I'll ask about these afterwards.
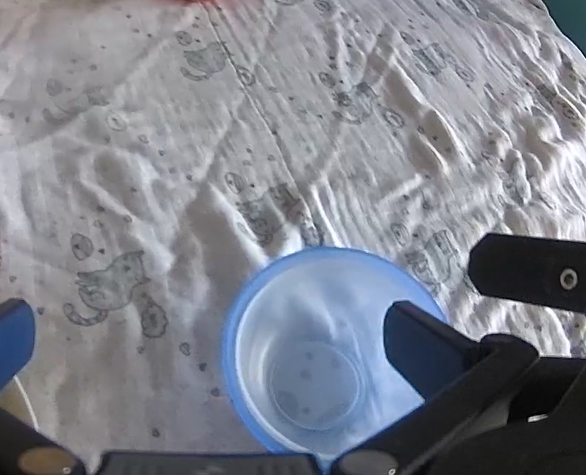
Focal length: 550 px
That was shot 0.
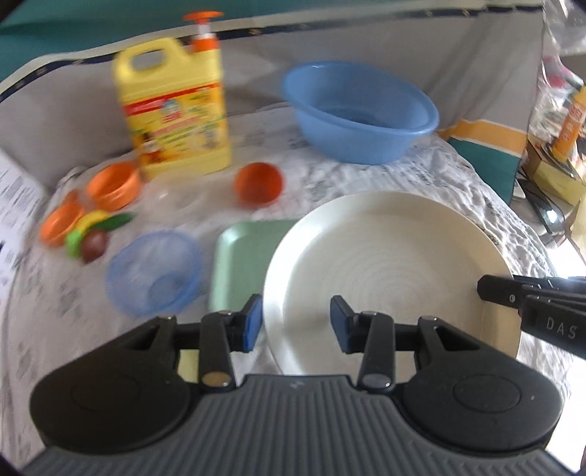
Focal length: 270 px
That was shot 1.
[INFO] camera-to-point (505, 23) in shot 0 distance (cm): 49.9
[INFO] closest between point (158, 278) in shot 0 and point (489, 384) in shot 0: point (489, 384) in shot 0
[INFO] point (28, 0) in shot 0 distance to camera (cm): 35.8
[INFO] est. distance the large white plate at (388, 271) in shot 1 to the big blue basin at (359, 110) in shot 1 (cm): 46.4
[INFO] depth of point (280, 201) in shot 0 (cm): 31.7
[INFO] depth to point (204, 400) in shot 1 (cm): 5.2
